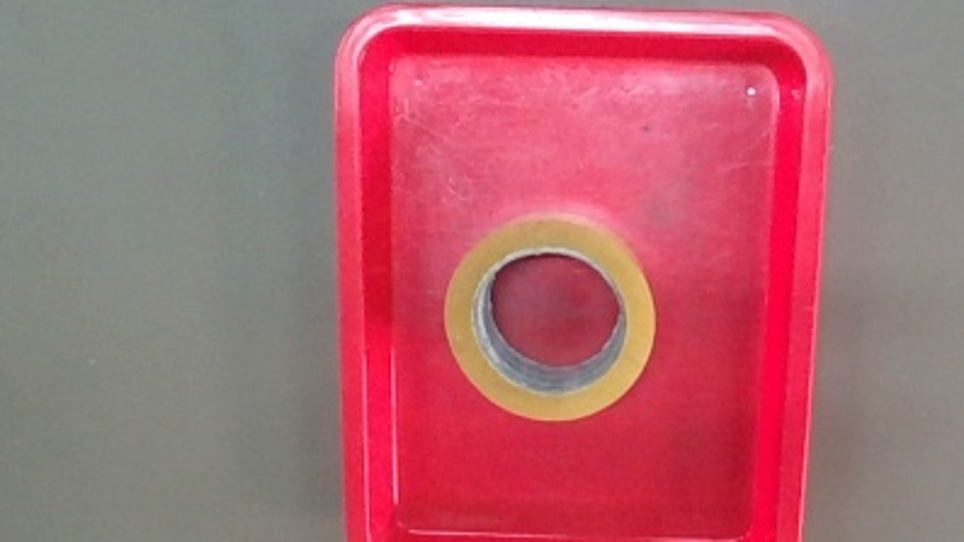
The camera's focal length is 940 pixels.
What's the actual width across the tape at (x=532, y=387)? Reply in plain English.
It measures about 113 mm.
what is distance of the red tray to the camera
Reply in plain English.
The red tray sits about 540 mm away.
Need depth of the tape at (x=532, y=387) from the camera. Reply in plain English.
518 mm from the camera.
